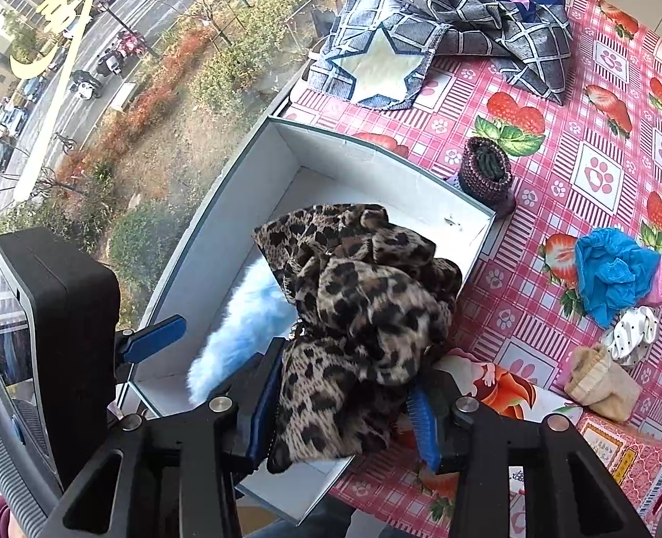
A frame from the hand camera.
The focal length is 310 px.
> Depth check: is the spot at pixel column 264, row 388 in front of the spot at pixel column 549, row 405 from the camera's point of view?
Yes
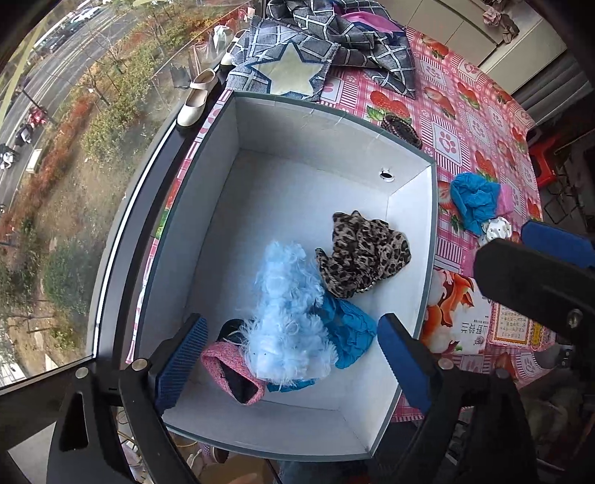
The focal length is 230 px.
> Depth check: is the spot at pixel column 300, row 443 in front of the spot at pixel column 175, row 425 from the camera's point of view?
No
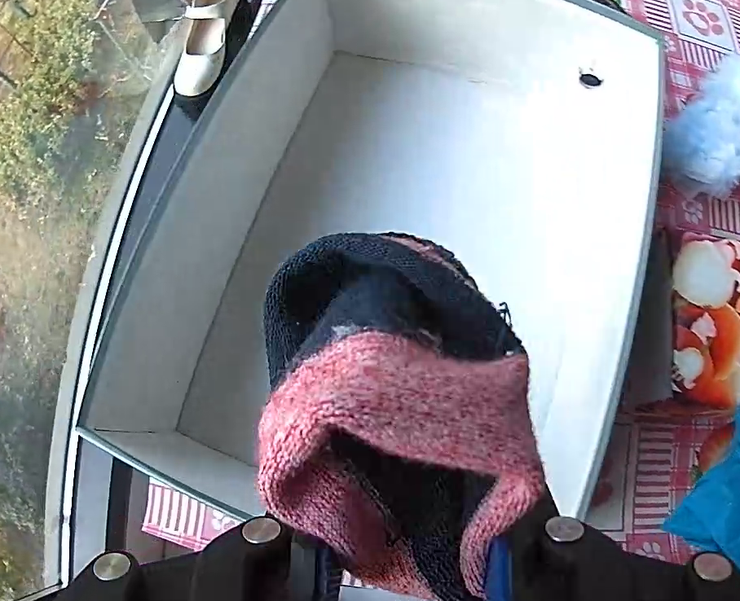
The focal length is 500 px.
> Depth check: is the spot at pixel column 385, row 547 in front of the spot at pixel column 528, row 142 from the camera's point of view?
Yes
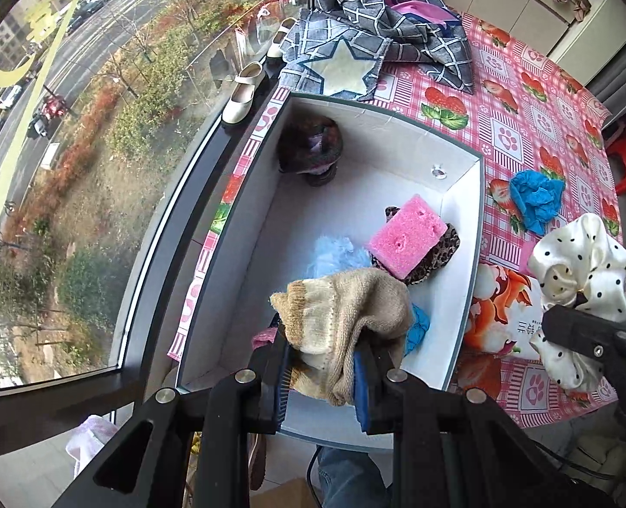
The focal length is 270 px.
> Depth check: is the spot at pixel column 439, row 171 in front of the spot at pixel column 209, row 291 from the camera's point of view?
No
